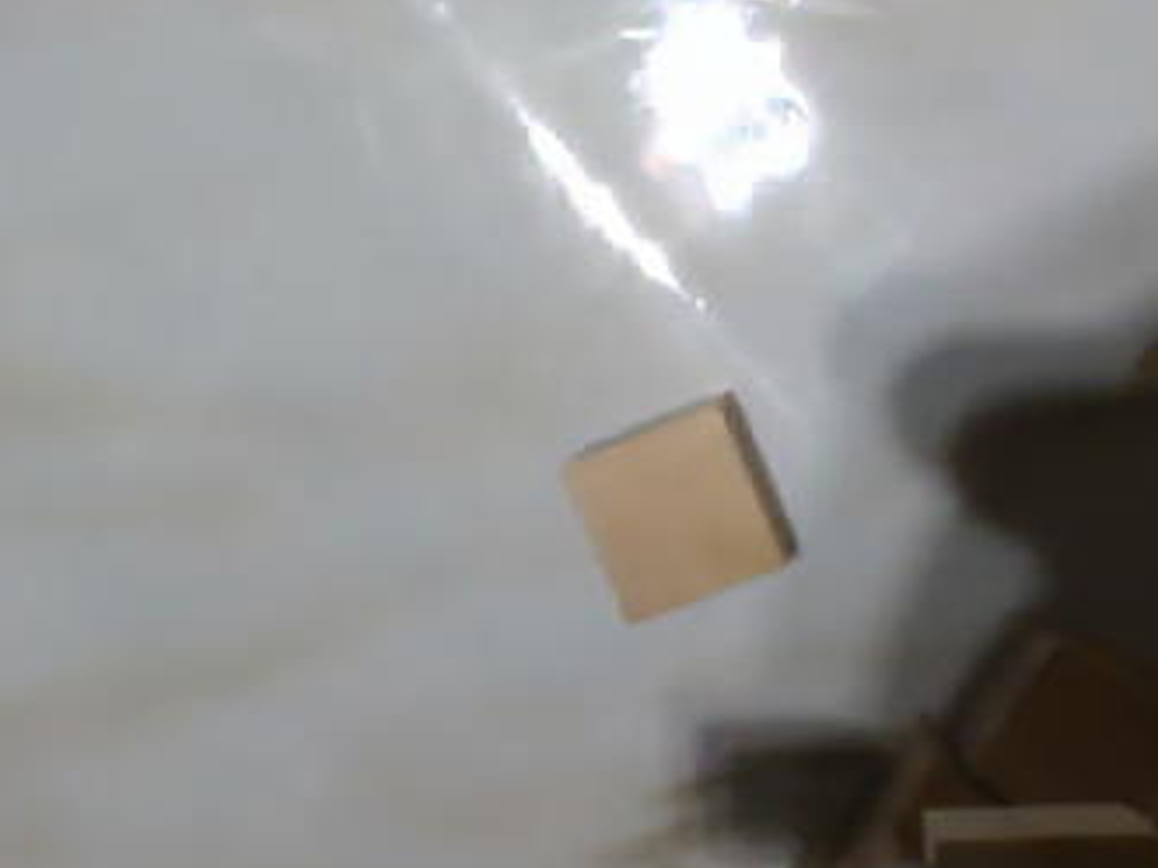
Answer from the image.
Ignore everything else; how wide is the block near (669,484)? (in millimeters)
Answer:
Best guess: 31 millimeters.
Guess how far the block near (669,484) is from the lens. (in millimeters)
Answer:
Approximately 268 millimeters.
